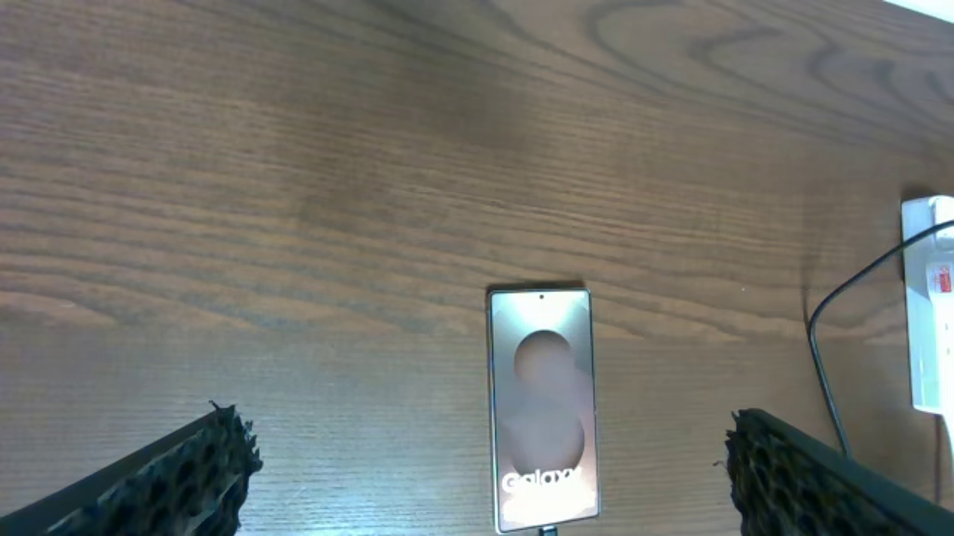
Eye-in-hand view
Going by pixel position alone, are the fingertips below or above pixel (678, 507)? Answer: above
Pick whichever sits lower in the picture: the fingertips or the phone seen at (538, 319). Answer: the fingertips
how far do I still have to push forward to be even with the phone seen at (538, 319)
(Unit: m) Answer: 0.215
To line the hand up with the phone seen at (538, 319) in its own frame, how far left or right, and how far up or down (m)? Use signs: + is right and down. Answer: 0.040, 0.107
